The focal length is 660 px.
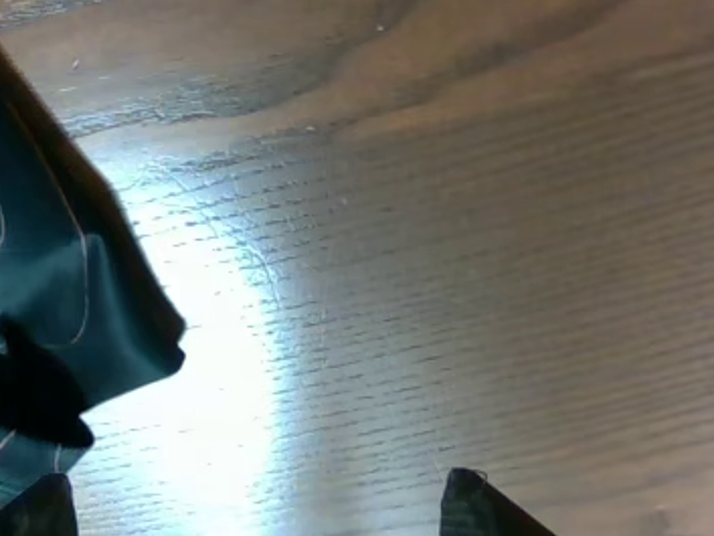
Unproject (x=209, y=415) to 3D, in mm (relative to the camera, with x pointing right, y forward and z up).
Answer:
(-50, 219, -50)

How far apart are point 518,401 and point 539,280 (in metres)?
0.049

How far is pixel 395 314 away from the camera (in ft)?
0.692

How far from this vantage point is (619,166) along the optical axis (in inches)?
7.80

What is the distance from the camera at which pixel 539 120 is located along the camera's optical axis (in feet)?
0.613

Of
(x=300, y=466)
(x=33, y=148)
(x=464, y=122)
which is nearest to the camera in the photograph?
(x=33, y=148)

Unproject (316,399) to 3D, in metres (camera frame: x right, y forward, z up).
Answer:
(-0.014, 0.223, -0.045)

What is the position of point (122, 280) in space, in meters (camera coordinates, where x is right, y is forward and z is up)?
(-0.068, 0.184, -0.003)

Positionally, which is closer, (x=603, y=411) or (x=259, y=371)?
(x=259, y=371)

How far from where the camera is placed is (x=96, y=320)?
186 millimetres

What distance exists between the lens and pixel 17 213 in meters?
0.161

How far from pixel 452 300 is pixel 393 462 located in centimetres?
7.1

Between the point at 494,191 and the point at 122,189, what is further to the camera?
the point at 494,191

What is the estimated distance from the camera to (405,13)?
166mm

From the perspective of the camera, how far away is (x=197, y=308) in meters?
0.197

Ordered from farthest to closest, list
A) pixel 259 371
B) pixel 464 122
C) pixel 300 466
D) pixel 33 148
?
pixel 300 466
pixel 259 371
pixel 464 122
pixel 33 148

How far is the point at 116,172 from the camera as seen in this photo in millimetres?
171

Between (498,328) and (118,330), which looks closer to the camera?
(118,330)

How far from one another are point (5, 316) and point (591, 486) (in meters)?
0.222

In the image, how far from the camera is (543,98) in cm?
18.4

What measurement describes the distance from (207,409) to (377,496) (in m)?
0.078

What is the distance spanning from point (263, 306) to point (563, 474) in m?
0.139
